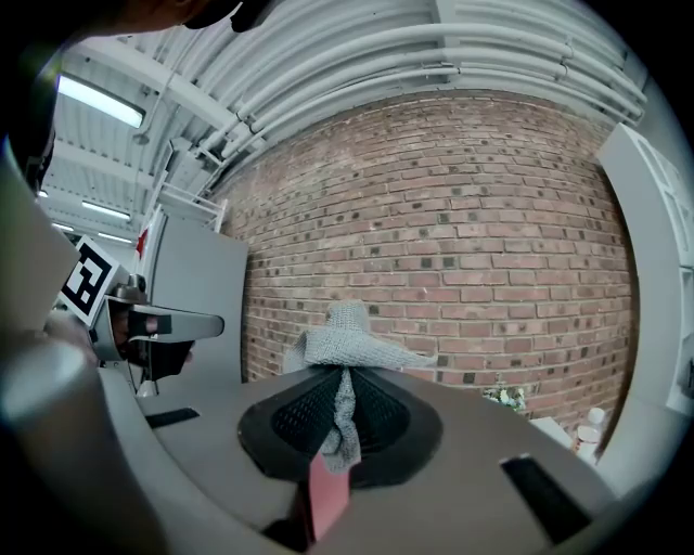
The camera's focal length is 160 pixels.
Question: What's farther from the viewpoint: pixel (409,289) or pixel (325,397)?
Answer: pixel (409,289)

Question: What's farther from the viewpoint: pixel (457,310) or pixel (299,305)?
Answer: pixel (299,305)

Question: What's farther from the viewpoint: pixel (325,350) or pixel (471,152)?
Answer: pixel (471,152)

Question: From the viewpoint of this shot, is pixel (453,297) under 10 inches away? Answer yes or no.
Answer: no

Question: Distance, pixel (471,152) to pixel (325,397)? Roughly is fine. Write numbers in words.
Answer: thirty-eight inches

